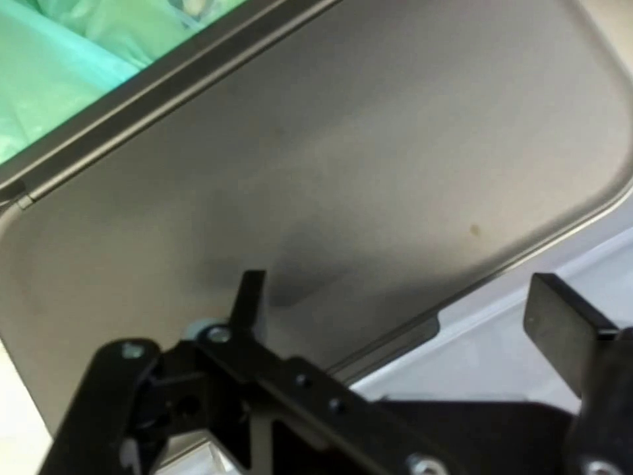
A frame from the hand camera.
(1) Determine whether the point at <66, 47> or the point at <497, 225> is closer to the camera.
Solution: point at <497, 225>
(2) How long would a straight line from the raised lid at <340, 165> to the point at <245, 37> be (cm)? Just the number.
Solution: 6.1
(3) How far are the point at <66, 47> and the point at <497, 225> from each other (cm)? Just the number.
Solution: 18.0
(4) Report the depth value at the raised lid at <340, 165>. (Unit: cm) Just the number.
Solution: 17.1
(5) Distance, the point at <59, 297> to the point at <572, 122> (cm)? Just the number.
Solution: 19.2
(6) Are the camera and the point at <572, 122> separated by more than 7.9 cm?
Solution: yes
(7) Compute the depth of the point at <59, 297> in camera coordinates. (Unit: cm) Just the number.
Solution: 18.0
